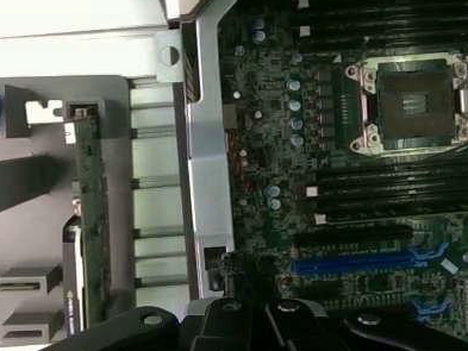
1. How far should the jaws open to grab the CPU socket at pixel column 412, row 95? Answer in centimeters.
About 8.0 cm
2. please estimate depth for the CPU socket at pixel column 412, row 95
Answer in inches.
About 13.8 in
